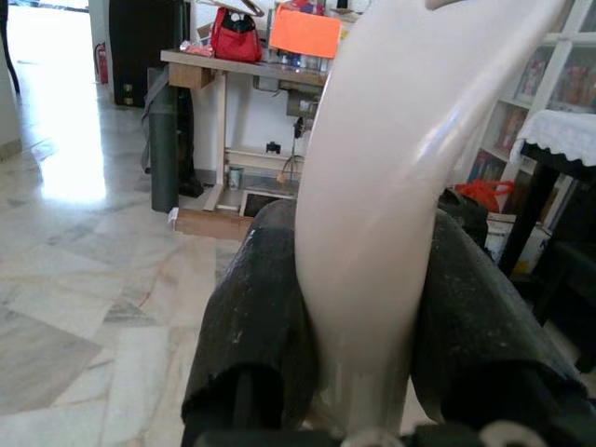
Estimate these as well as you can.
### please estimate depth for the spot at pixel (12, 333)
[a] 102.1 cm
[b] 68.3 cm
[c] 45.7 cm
a

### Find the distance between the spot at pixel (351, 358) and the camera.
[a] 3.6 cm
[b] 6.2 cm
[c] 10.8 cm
b

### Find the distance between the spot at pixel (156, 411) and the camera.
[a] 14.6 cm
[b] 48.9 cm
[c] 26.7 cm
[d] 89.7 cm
d

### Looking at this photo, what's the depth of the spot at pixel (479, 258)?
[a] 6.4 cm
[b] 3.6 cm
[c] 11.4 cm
a

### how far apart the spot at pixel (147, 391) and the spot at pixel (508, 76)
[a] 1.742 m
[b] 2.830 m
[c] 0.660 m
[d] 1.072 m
d

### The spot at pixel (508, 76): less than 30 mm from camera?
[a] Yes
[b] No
b

